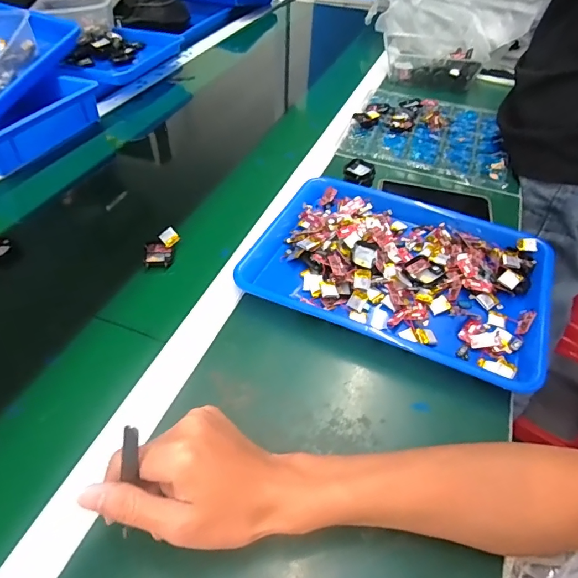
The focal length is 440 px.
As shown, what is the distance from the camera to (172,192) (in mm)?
2542

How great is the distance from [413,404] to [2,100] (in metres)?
0.794

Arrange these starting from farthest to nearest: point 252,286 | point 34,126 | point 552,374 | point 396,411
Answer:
point 552,374, point 34,126, point 252,286, point 396,411

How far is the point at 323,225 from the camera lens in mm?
560

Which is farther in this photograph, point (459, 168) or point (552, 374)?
point (552, 374)

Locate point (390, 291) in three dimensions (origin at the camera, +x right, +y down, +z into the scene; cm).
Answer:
(11.4, 0.3, 49.1)

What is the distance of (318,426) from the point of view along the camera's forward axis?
0.387m

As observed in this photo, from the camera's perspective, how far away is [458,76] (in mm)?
908

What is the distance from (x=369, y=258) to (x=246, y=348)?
0.185 metres

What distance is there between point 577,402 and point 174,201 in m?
2.183

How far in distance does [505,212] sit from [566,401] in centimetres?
83.8

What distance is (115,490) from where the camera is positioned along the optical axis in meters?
0.270

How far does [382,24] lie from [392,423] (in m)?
1.031

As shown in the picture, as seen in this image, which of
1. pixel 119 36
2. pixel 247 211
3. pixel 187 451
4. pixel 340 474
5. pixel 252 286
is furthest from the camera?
pixel 119 36

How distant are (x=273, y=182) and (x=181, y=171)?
2.005 metres

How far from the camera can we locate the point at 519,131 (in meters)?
0.659

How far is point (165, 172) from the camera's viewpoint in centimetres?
248.2

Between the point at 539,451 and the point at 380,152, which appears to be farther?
the point at 380,152

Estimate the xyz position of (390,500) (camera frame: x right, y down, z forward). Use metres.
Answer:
(0.070, 0.146, 0.298)

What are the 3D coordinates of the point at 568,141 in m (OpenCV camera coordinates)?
(0.388, -0.204, 0.605)

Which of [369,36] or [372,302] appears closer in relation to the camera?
[372,302]

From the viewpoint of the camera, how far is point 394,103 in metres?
0.835

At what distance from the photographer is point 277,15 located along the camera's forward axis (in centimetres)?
138.4
